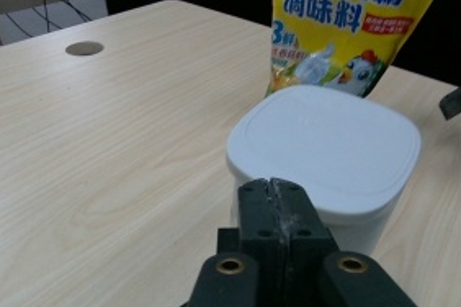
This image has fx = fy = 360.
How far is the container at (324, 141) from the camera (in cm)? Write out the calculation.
True span ≈ 7.4 cm
Edge pixels: (246, 116), (400, 196)
Span in pixels = √((400 − 246)² + (196 − 116)²) = 174 px
Depth = focal length × true span ÷ span in pixels = 360 × 7.4 ÷ 174 = 15.3 cm
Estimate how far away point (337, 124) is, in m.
0.161
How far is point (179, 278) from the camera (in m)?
0.229
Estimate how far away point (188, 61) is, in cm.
46.9
